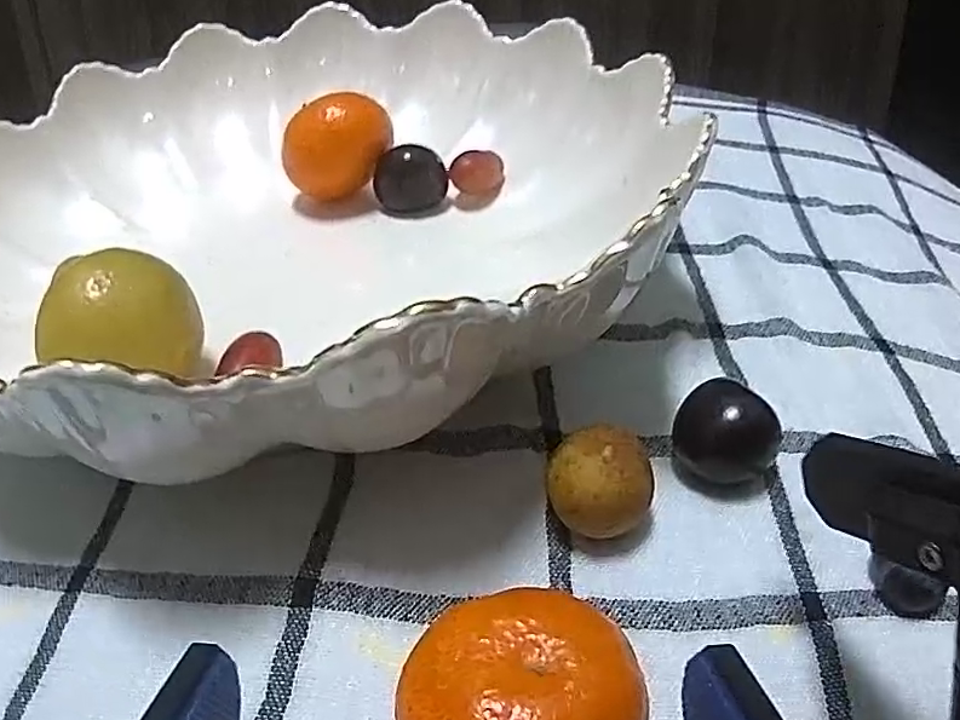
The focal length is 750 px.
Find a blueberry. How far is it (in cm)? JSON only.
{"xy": [410, 180], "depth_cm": 26.6}
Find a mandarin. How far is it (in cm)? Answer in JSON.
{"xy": [518, 698], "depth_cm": 11.2}
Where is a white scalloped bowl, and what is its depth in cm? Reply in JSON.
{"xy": [168, 137], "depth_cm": 30.0}
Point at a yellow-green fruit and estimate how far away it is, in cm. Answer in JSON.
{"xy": [115, 305], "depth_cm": 17.3}
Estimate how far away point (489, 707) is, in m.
0.112
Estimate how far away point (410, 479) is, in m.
0.192
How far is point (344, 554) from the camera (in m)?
0.176
